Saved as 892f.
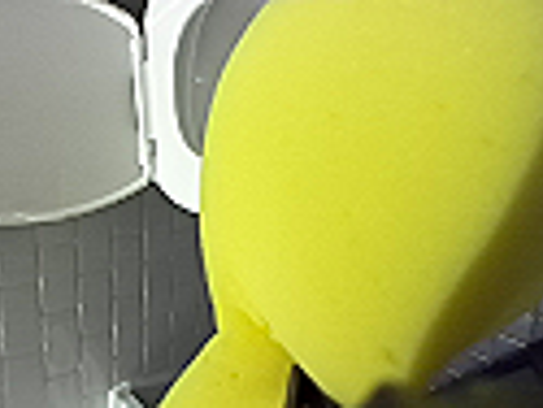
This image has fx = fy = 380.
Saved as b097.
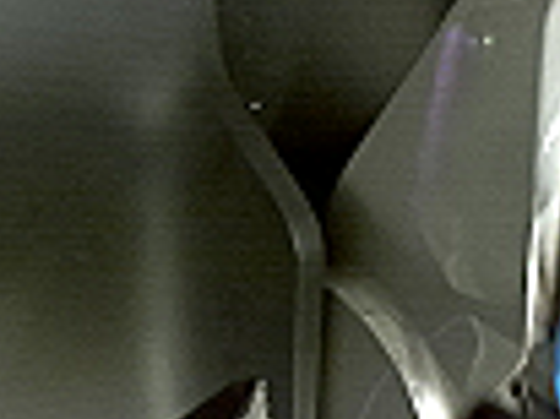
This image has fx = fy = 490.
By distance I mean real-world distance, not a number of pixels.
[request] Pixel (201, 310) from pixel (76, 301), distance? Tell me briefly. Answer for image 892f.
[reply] About 36.1 cm, straight-line.
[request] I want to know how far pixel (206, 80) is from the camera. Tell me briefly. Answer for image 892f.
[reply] That's 63.6 cm.
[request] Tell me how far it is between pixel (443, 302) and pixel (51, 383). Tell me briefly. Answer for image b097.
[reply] roughly 11.8 cm
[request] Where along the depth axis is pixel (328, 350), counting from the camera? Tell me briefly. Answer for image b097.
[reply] Pixel (328, 350) sits about 16.3 cm away.
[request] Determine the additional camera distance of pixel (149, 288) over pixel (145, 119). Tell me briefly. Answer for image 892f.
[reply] 37.5 cm, approximately.
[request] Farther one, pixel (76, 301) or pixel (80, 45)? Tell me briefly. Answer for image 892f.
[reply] Pixel (76, 301), it's more distant.
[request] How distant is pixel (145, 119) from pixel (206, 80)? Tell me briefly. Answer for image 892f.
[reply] 12.1 cm
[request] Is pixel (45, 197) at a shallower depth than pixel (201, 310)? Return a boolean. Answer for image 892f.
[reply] true
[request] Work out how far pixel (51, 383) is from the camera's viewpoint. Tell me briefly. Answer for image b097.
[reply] Roughly 15.1 cm from the viewpoint.
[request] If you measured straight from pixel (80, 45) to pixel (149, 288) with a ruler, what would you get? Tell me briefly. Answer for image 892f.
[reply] I'd say 62.9 cm.
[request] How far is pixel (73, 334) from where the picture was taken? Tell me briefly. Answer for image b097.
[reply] Looks like 15.3 cm.
